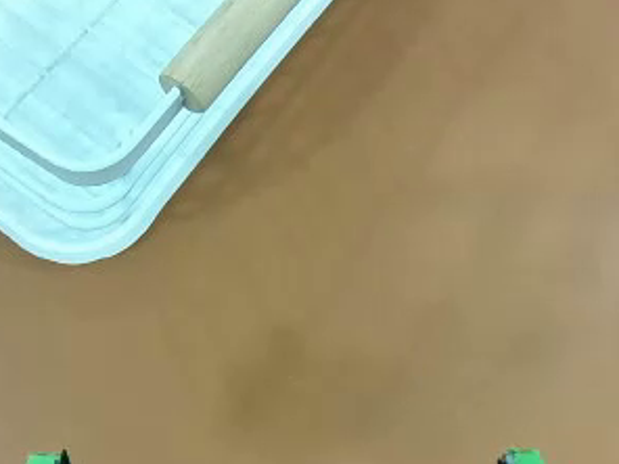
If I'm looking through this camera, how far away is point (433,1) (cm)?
35.3 centimetres.
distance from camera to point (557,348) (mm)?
333 millimetres.
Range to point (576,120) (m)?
0.355 metres.
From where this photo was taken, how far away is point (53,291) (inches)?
11.8 inches.
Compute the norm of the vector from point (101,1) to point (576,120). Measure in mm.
229 millimetres.
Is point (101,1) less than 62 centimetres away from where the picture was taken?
Yes.
